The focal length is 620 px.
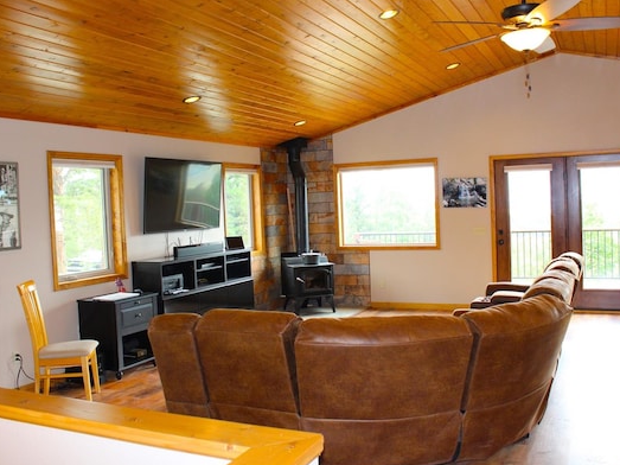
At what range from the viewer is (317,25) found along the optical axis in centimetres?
473

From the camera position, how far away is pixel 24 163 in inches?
205

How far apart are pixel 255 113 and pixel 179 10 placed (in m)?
2.97

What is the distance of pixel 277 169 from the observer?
9036mm

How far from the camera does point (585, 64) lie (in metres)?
7.60

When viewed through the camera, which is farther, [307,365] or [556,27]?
[556,27]

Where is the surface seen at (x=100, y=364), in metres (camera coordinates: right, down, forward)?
(-1.84, 1.16, 5.48)

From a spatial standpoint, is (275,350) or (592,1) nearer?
(275,350)

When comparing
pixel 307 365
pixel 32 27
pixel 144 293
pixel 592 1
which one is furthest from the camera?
pixel 144 293

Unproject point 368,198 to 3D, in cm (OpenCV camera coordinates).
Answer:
(83, -48, 893)

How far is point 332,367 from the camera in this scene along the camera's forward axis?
2.99 metres

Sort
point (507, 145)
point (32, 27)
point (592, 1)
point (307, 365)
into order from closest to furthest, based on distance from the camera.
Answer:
point (307, 365)
point (32, 27)
point (592, 1)
point (507, 145)

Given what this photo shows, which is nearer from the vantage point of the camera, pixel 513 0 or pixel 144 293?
pixel 513 0

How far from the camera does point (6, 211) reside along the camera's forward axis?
5029 millimetres

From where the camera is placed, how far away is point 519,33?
4021 mm

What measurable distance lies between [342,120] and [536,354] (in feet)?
18.4

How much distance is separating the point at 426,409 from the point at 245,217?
5.79 metres

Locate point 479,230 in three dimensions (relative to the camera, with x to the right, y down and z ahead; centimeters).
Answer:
(224, -2, 820)

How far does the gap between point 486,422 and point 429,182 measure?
561 centimetres

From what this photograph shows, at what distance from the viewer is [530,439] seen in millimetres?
3770

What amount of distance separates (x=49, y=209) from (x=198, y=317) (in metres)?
2.80

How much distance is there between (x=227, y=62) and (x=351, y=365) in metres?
3.00

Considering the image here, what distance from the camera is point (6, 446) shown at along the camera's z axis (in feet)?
6.74
